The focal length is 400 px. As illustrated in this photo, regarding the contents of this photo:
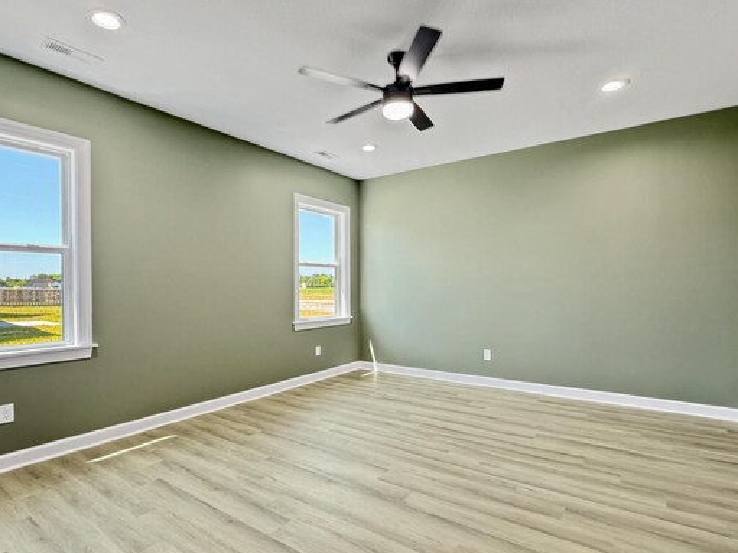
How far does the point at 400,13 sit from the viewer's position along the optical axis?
2.27m

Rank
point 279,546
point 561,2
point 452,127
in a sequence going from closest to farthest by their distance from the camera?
point 279,546 < point 561,2 < point 452,127

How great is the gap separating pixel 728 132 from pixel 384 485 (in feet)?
13.5

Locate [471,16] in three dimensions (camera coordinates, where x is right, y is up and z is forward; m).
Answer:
(0.57, 1.44, 2.30)

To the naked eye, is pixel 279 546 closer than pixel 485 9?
Yes

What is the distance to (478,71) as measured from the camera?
288 centimetres

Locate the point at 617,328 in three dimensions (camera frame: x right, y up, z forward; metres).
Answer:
(2.48, -0.53, 3.98)

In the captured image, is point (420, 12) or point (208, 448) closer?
point (420, 12)

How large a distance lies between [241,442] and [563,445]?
8.06 ft

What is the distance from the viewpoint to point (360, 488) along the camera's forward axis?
2314 mm

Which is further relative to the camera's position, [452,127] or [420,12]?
[452,127]

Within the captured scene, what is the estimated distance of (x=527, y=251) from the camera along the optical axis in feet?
14.8

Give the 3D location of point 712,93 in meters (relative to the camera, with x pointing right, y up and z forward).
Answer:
(2.70, 1.43, 3.25)

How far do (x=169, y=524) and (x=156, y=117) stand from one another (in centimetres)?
316

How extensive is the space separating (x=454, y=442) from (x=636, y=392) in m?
2.14

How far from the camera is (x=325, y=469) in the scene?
2.56m

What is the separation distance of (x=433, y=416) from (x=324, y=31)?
3.13 metres

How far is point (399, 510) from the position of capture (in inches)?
82.1

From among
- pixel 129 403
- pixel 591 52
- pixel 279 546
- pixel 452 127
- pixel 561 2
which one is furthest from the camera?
pixel 452 127

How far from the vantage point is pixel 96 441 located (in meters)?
2.92

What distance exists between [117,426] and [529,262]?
4283 mm

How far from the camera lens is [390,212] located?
18.1ft

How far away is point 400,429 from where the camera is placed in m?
3.29
